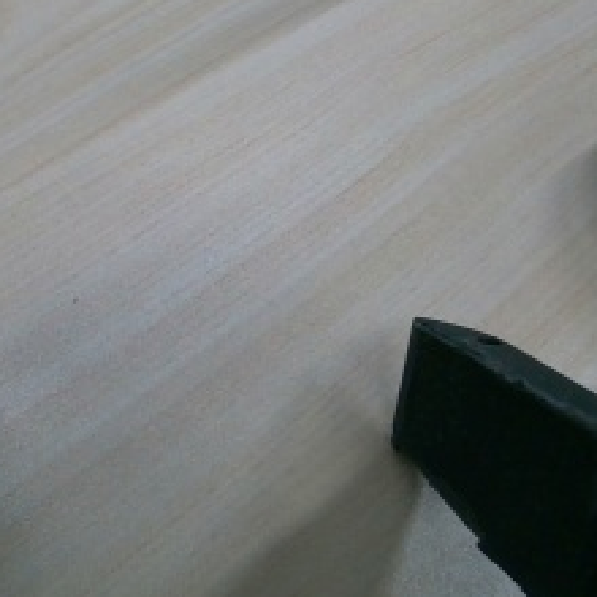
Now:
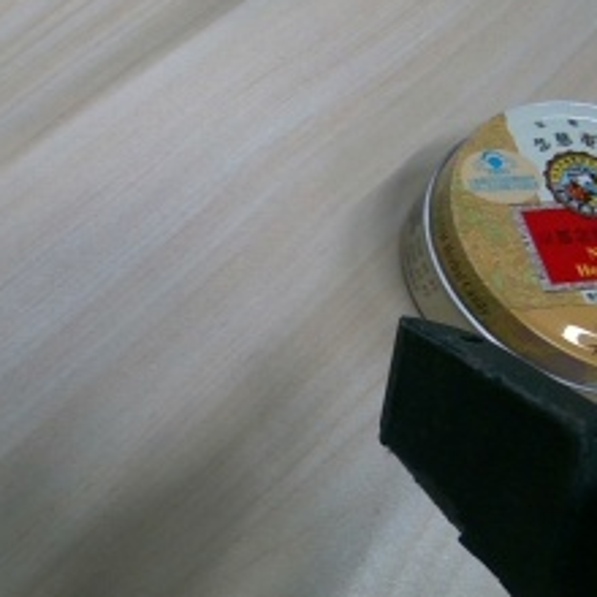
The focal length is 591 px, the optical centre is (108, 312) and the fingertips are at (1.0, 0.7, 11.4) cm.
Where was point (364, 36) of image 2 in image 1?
[545, 5]
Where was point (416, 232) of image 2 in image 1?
out of view
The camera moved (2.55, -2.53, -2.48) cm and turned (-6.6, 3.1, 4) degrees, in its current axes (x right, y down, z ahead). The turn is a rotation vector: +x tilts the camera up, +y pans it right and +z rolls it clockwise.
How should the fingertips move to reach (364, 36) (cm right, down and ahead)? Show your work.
In image 1: (545, 5)
Lens distortion: small
Without the rotation = (545, 5) rotated by (6.6, -3.1, -4) degrees = (501, -104)
Parallax in y = -104 - 36 = -140 px
Pixels from centre = -104 - 312 = -416 px
Depth = (focal length * move down - pixels from centre * move ahead) / parallax = (591 * (-2.53) - (-416) * (-2.48)) / (-140) = (-1495.23 - 1031.68) / (-140) = -2526.91 / (-140) = 18.0 cm
Right of the camera = (x - centre x) * depth / focal length = (364 - 108) * 18.0 / 591 = 7.8 cm
Down from the camera = (y - centre y) * depth / focal length = (36 - 312) * 18.0 / 591 = -8.4 cm
From the fingertips = (right, down, depth) - fingertips = (7.8, -8.4, 18.0) - (1.0, 0.7, 11.4) = (6.8, -9.1, 6.6) cm
If I closed now, would that point be between the fingertips? no
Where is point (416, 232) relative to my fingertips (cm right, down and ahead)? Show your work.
In image 1: out of view, so can't triangulate
Depth by eye ≈ 14.3 cm
Right of the camera = (x - centre x) * depth / focal length = (416 - 108) * 14.3 / 591 = 7.5 cm
Down from the camera = (y - centre y) * depth / focal length = (232 - 312) * 14.3 / 591 = -1.9 cm
From the fingertips = (right, down, depth) - fingertips = (7.5, -1.9, 14.3) - (1.0, 0.7, 11.4) = (6.5, -2.6, 2.9) cm
If I closed now, would that point be between the fingertips? no
